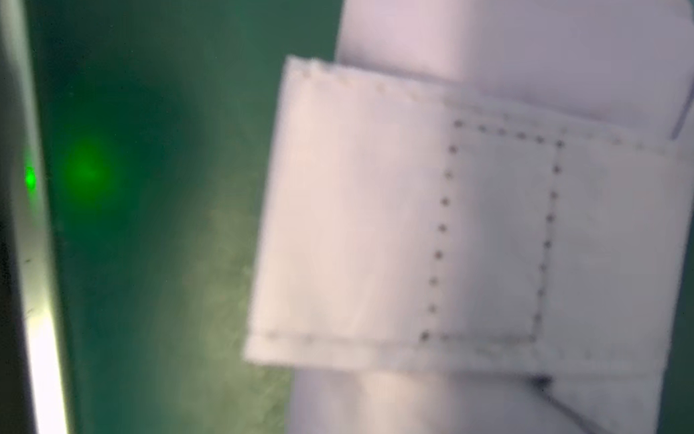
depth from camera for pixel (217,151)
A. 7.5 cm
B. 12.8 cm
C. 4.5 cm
B
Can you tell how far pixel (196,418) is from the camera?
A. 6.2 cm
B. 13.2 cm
B
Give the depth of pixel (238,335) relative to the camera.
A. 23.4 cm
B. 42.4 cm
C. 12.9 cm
C
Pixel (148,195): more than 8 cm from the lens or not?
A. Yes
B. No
A
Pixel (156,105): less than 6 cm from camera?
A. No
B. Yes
A
